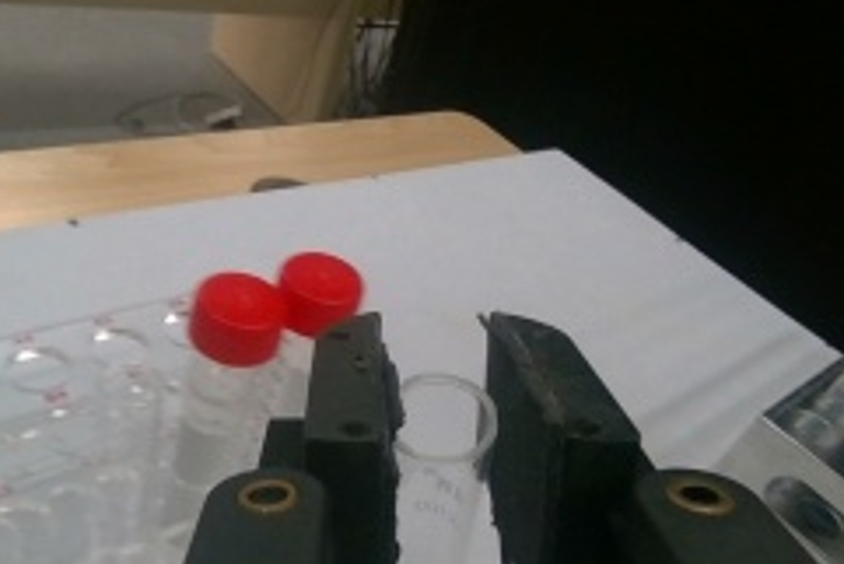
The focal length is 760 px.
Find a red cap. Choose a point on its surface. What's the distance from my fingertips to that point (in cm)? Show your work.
Where the fingertips would meet: pixel (424, 381), depth: about 11.2 cm
Red cap: pixel (316, 274), depth: about 18.0 cm
Forward = object depth - fingertip depth = 18.0 - 11.2 = 6.8 cm
Right of the fingertips: about -1.9 cm
Down from the fingertips: about -2.4 cm
Distance = sqrt(forward^2 + right^2 + down^2) = sqrt(6.8^2 + (-1.9)^2 + (-2.4)^2) = 7.5 cm
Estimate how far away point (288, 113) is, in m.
2.02
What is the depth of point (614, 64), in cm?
112.2
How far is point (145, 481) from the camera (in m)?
0.19
